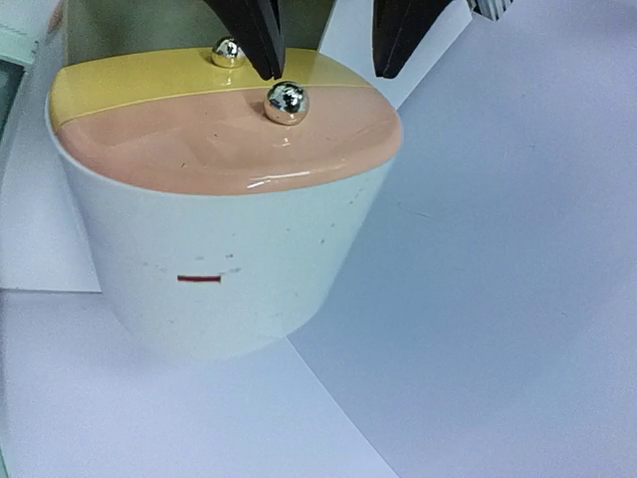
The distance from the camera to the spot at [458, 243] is 52.2 cm.
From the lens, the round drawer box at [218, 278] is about 16.4 cm away.
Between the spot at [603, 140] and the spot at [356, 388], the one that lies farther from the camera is the spot at [356, 388].
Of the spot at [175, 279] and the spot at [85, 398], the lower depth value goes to the spot at [175, 279].
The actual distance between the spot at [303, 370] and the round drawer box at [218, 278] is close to 53.2 cm.
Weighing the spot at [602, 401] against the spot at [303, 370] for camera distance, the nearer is the spot at [602, 401].
